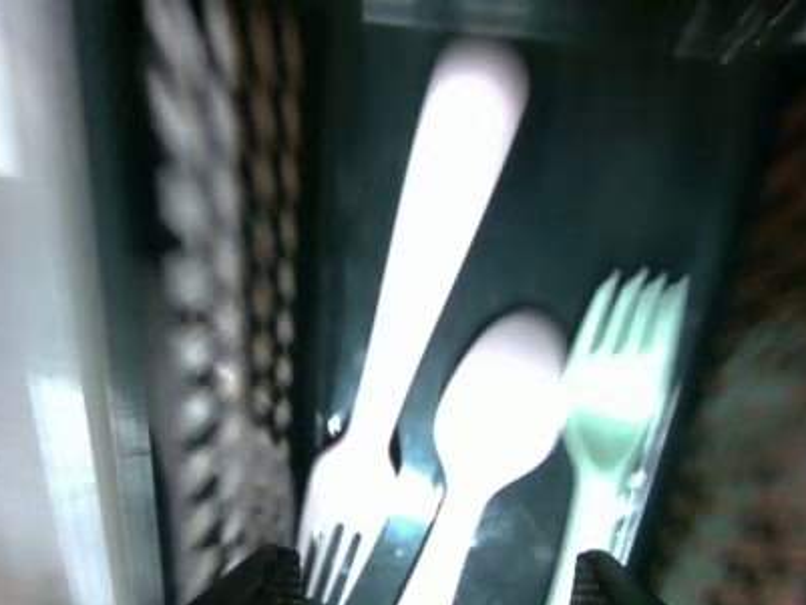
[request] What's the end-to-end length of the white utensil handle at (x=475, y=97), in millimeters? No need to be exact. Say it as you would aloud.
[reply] one hundred eight millimetres
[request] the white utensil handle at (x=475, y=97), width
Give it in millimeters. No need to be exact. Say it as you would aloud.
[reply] nineteen millimetres
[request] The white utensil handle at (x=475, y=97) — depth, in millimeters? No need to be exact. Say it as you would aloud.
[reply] one hundred fifty millimetres
